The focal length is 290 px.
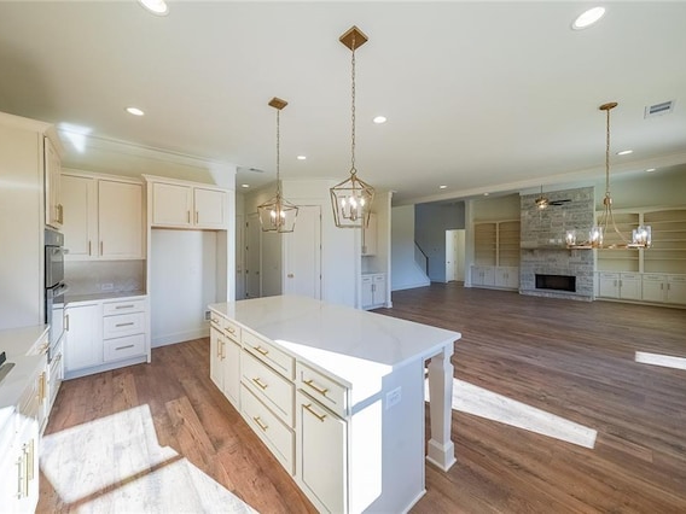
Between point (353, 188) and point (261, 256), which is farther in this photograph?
point (261, 256)

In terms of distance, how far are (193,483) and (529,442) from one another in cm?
237

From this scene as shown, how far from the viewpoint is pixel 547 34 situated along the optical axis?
2009 mm

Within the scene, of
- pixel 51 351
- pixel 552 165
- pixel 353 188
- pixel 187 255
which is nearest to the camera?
pixel 353 188

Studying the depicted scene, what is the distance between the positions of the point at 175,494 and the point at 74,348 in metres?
2.42

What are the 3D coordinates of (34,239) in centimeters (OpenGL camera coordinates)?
(-246, 14, -224)

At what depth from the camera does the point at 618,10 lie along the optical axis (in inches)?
71.6

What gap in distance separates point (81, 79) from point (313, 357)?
2.99 meters

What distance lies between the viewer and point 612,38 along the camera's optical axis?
2.07 m

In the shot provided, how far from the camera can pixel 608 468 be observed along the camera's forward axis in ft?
6.48

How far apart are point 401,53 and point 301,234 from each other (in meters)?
3.97

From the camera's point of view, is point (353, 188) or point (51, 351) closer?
point (353, 188)

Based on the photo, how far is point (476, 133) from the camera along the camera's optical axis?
3787 millimetres

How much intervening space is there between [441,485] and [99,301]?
12.5 feet

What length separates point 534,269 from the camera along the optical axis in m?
8.53

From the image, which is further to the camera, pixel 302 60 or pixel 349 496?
pixel 302 60

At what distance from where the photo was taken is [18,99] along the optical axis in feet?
8.64

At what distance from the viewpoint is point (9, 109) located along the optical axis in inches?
111

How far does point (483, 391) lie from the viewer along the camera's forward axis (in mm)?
2976

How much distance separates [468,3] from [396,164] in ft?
11.3

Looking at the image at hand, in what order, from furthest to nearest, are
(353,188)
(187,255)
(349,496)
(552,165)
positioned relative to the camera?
(552,165) > (187,255) > (353,188) > (349,496)

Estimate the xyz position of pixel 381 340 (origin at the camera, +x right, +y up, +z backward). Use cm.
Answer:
(23, -52, -180)

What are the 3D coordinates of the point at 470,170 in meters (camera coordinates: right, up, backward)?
(2.47, 1.68, -5.76)
